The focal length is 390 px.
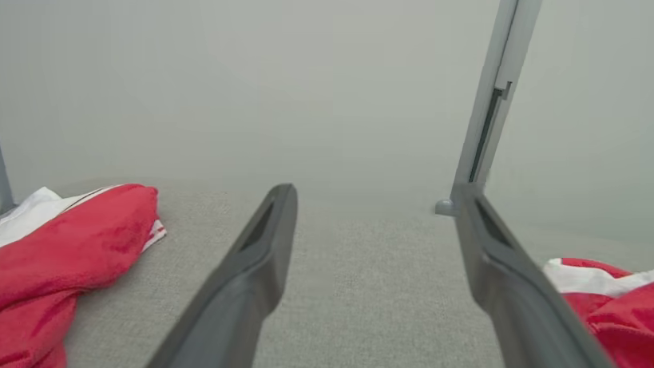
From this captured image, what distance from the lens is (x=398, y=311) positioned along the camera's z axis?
12.30 inches

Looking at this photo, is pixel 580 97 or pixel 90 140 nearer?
pixel 580 97

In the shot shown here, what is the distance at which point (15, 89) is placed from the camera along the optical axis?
32.26 inches

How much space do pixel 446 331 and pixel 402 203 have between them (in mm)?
541

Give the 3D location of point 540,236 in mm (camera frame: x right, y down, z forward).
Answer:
(264, 66, 454)

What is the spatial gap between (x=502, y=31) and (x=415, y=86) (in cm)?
18.5

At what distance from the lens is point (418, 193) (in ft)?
2.68

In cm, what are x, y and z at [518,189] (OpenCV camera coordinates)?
(39.5, 1.2, 76.1)

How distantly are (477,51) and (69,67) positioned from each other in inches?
30.25

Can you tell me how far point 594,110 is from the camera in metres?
0.67

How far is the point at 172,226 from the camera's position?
40.7 centimetres

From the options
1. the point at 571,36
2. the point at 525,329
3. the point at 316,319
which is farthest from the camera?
the point at 571,36

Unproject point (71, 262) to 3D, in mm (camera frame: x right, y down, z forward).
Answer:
(-174, 53, 291)

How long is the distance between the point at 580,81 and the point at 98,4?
0.89 m

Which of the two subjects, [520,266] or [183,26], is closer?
[520,266]

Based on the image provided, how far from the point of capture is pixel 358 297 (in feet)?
1.06

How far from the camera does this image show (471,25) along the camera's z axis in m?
0.66

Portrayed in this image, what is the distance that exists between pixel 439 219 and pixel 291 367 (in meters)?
0.27

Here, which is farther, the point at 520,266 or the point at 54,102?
the point at 54,102

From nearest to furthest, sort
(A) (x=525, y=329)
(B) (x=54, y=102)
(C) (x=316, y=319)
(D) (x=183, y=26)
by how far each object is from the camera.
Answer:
(A) (x=525, y=329)
(C) (x=316, y=319)
(D) (x=183, y=26)
(B) (x=54, y=102)

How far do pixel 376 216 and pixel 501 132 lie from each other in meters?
0.40

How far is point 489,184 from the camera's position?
0.77 meters

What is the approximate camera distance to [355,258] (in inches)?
14.79
